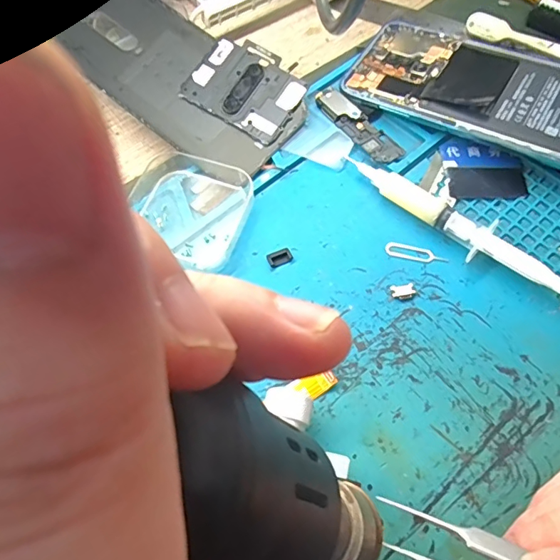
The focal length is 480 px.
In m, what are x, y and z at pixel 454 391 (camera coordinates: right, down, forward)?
(0.081, 0.051, 0.223)

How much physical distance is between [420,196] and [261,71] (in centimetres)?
12.6

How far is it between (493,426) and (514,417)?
11 millimetres

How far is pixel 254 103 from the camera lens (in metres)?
0.29

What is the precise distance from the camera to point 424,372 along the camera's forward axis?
0.23m

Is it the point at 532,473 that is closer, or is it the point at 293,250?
the point at 532,473

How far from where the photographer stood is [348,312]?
244 millimetres

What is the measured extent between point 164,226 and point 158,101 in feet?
0.28

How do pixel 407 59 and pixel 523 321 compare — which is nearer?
pixel 523 321

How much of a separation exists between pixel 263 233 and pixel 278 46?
0.16m

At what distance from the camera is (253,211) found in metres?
0.27

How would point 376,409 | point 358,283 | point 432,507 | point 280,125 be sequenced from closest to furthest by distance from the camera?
point 432,507
point 376,409
point 358,283
point 280,125

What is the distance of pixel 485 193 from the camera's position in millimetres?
275

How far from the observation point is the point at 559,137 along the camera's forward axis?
0.26 m

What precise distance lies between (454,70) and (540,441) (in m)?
0.22

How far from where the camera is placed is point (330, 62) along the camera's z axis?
1.105 feet

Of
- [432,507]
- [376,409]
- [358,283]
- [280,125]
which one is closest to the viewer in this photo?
[432,507]

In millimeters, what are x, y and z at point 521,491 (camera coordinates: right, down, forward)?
(101, 88, 202)

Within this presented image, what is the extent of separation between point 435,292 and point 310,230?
2.93 inches

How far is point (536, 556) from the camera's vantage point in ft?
0.44

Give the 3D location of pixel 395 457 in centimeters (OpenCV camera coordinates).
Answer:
(5.0, 7.7, 21.1)

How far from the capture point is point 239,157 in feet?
0.95

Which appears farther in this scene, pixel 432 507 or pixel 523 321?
pixel 523 321
